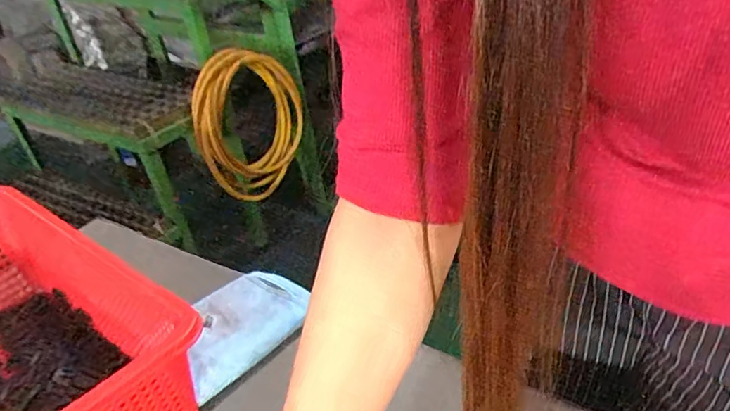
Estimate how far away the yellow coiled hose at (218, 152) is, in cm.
147.0
